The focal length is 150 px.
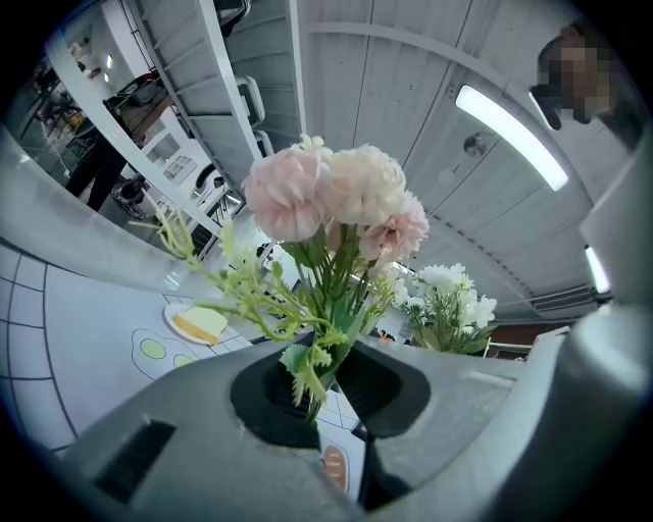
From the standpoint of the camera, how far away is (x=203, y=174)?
96.9 cm

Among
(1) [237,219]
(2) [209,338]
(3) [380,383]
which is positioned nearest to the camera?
(3) [380,383]

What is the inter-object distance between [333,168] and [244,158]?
97.0 cm

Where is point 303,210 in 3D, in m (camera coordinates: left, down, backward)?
(0.013, -0.027, -0.088)

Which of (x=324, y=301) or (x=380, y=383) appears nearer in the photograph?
(x=380, y=383)

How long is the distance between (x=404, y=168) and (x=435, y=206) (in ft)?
2.399

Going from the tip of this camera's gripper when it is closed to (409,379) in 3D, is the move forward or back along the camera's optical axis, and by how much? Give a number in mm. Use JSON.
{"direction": "back", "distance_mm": 62}

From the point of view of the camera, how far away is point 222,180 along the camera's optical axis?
1128 millimetres

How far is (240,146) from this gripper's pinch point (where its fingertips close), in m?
0.960

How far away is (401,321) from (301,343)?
552.4cm

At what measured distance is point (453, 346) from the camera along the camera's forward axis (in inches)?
6.24

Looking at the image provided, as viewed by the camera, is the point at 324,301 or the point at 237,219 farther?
the point at 237,219

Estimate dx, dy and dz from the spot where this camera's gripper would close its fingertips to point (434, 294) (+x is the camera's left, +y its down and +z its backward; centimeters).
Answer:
(-16.9, 0.8, -10.7)

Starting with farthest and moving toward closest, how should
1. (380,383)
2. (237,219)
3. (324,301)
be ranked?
(237,219) > (324,301) > (380,383)

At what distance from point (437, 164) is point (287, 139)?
5.484 feet

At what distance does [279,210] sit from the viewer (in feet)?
0.292

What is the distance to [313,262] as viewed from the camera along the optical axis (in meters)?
0.103

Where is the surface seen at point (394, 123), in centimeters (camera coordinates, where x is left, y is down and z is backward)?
(-75.7, -147.3, -129.5)

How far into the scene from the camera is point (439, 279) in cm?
20.7

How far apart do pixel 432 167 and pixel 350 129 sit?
112.5 centimetres

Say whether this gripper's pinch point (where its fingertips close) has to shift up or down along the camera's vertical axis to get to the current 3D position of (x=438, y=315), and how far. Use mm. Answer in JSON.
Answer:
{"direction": "down", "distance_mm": 42}

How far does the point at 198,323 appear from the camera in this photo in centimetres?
27.4

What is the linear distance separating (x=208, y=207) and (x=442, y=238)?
4.558 meters

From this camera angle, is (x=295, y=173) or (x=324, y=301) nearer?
(x=295, y=173)

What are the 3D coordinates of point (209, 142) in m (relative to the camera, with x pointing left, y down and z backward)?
(0.785, -0.776, -0.740)

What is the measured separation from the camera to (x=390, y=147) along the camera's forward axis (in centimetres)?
158.2

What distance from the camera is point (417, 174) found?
1.686 meters
